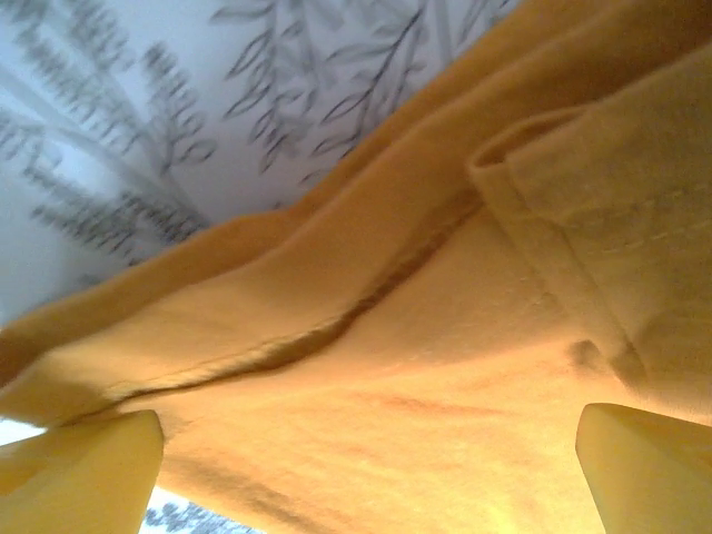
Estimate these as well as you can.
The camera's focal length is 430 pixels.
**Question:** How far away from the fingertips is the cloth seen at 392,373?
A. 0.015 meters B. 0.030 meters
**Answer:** A.

